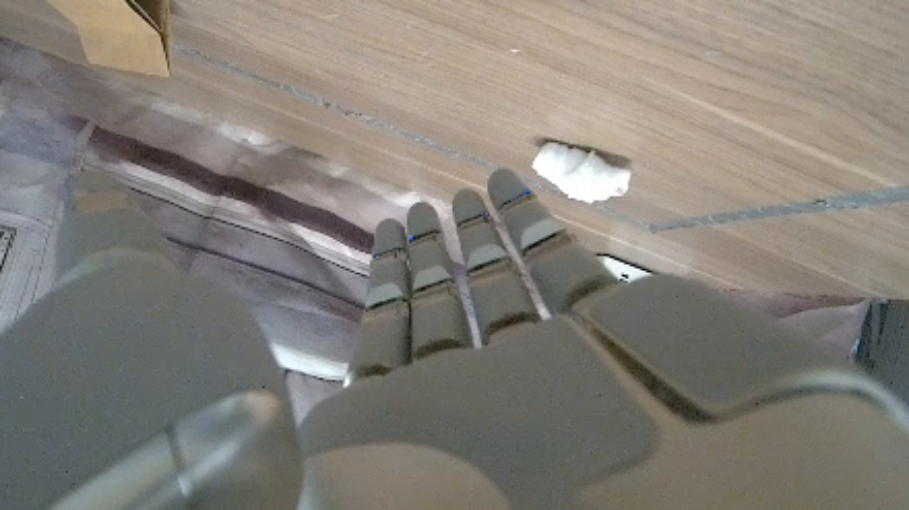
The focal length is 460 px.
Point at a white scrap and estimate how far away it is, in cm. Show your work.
Pixel: (585, 176)
Edges: (540, 152), (620, 195)
Size in pixels = √((620 − 540)² + (195 − 152)²) = 91 px
True size ≈ 7.2 cm
Distance from the camera = focal length × true size / size in pixels = 460 × 7.2 / 91 = 36.4 cm
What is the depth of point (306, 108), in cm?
53.2
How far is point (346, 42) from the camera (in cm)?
34.2
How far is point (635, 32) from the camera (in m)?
0.225
